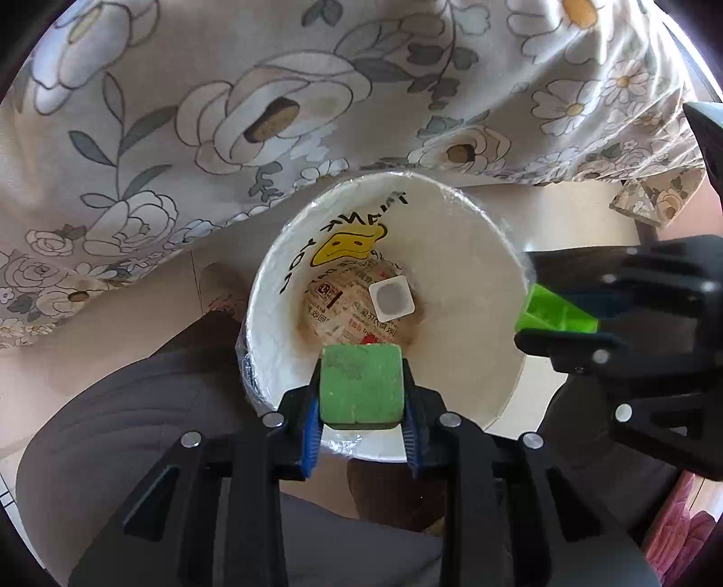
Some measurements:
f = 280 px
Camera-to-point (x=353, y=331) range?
0.476 m
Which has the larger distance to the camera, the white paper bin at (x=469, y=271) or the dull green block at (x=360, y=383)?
the white paper bin
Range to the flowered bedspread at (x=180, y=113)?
0.065 m
